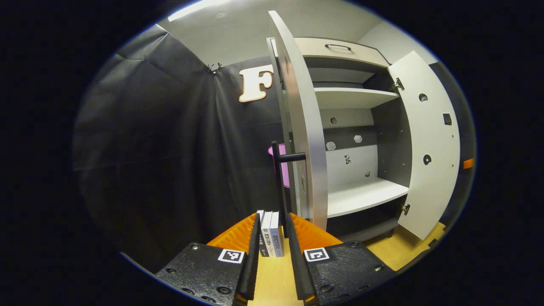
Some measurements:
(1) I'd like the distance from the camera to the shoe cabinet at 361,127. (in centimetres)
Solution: I'd estimate 58.5 centimetres.
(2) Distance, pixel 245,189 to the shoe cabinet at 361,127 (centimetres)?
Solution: It comes to 81.2 centimetres.
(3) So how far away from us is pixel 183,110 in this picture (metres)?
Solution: That's 0.489 metres.
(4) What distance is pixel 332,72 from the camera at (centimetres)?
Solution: Maybe 45.6 centimetres.
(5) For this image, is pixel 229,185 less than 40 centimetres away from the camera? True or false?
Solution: false
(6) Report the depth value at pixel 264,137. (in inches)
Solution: Its depth is about 31.1 inches.
